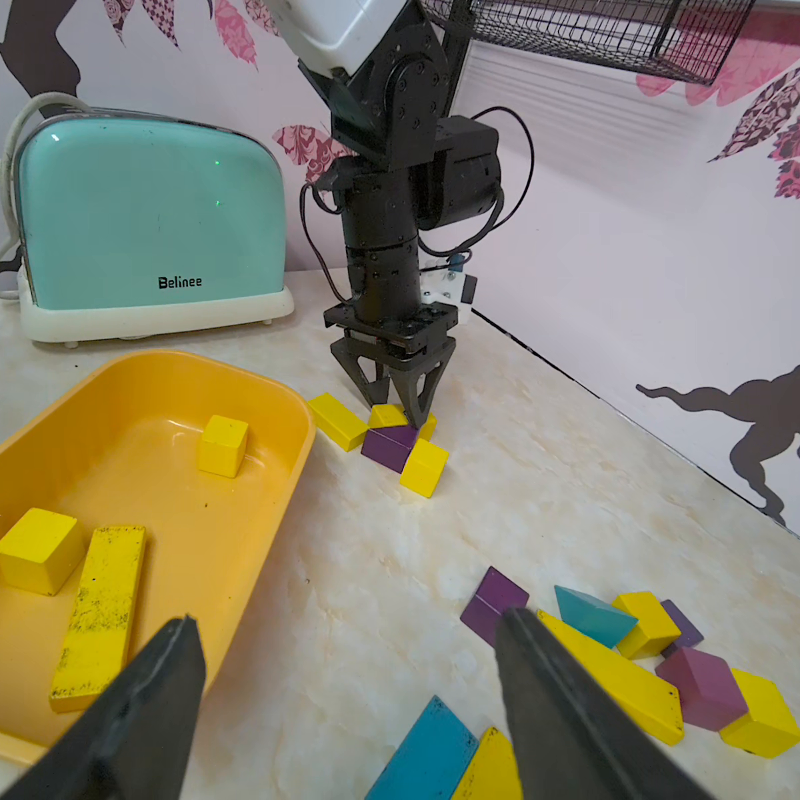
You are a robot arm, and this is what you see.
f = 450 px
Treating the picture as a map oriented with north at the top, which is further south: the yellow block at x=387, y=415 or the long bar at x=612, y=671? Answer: The long bar
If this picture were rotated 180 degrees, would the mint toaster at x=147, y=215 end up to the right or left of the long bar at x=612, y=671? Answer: Right
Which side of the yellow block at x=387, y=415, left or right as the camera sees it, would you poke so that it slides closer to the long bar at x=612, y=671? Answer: Left
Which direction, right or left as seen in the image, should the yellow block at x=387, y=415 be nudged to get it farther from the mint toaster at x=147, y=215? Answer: Right
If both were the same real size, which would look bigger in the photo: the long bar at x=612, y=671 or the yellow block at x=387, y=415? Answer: The long bar
